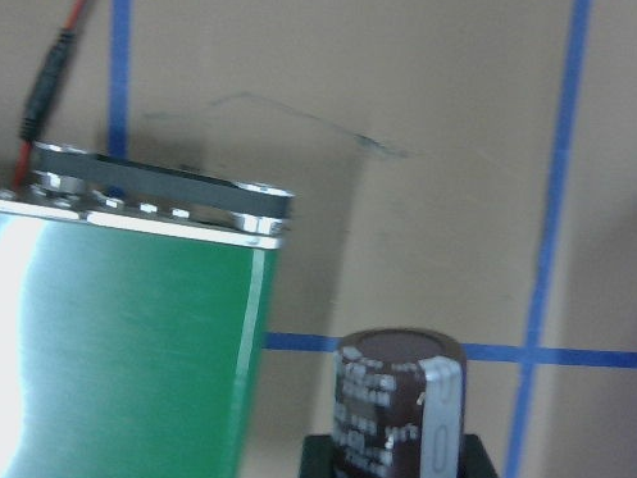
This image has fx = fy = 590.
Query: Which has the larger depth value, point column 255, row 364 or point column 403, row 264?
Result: point column 403, row 264
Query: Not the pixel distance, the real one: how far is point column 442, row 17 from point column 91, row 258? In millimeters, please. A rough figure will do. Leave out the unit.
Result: 207
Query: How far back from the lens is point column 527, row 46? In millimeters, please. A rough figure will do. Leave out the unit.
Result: 307
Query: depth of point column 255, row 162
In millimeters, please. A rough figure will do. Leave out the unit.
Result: 315
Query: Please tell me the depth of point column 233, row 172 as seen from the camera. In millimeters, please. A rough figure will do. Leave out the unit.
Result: 316
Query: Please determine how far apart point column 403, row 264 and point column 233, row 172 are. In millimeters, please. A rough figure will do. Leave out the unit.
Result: 104
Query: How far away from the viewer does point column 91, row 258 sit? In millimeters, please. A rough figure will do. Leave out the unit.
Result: 251
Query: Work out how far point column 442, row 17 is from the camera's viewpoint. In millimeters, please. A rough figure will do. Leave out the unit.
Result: 304
